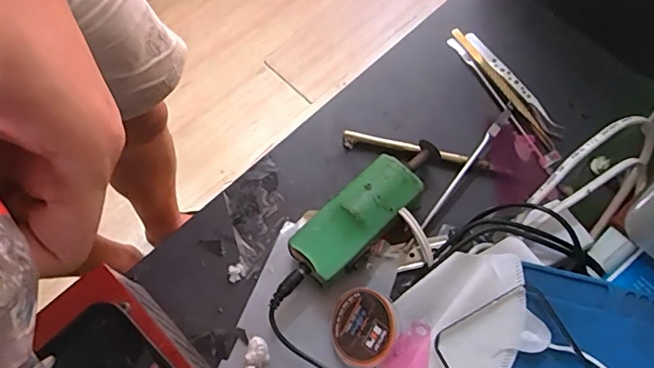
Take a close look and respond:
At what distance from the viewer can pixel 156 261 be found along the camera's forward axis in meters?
0.353

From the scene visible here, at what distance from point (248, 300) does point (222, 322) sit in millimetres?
22

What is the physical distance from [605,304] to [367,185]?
0.524 feet

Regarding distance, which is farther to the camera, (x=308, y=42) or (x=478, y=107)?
(x=308, y=42)

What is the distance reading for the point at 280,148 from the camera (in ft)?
1.272

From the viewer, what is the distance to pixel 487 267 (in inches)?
12.02

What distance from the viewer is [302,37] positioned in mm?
1412

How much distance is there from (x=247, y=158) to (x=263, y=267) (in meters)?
0.945

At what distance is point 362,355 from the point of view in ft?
1.018

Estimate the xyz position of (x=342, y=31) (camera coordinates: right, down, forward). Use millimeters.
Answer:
(46, -439, 1429)

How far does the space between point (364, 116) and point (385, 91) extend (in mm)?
31

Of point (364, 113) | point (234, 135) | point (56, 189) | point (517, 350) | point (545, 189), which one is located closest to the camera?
point (56, 189)

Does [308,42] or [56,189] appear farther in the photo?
[308,42]

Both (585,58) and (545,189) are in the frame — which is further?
(585,58)

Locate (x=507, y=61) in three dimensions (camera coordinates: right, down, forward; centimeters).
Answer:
(15.3, -10.4, 41.8)

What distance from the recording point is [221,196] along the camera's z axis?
0.373 m

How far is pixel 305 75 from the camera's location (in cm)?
135.4

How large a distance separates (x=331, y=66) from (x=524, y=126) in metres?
1.018

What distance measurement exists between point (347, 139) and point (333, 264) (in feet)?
0.356

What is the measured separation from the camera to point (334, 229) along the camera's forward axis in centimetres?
33.5

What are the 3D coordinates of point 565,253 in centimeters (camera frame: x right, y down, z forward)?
(15.4, 4.5, 32.0)

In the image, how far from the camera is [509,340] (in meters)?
0.294

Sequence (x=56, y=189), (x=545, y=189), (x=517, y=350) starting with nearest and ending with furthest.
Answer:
1. (x=56, y=189)
2. (x=517, y=350)
3. (x=545, y=189)
